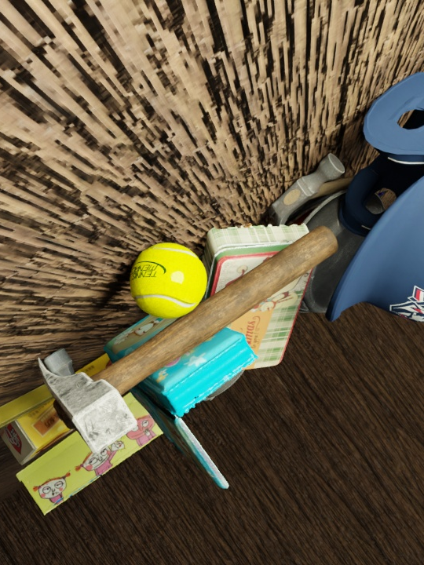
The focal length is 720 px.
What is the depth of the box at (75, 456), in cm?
106.2
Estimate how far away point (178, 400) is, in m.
0.692
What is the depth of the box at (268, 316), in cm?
80.1
